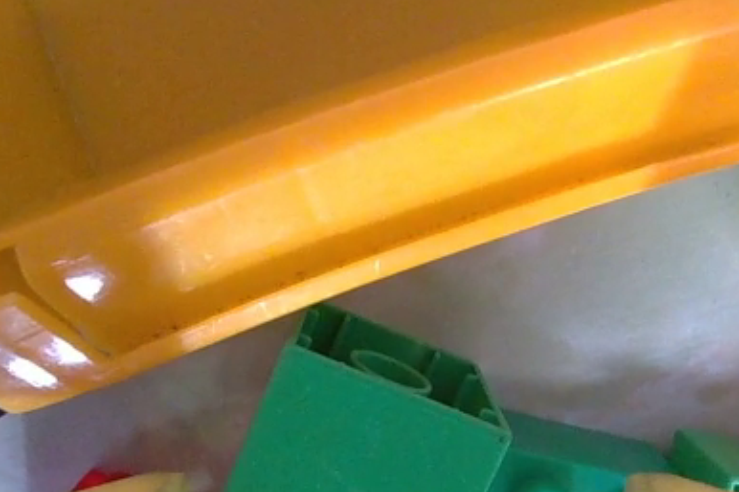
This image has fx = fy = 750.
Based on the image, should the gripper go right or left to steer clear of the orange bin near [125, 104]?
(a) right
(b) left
a
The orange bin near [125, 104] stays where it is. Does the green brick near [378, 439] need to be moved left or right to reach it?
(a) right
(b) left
b
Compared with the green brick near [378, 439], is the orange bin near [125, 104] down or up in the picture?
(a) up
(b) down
a
